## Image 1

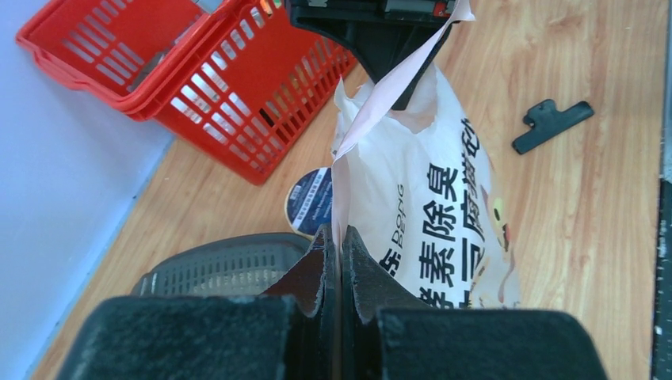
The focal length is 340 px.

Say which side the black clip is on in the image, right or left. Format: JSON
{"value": "right"}
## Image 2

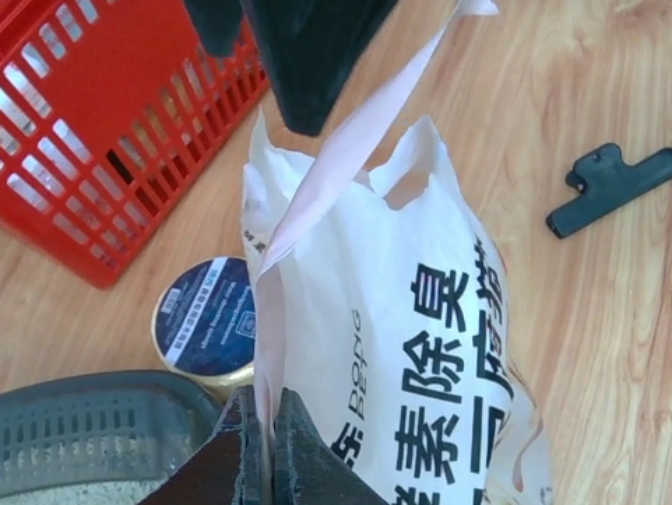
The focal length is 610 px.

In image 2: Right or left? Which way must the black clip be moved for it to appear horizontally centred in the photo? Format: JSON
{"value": "left"}
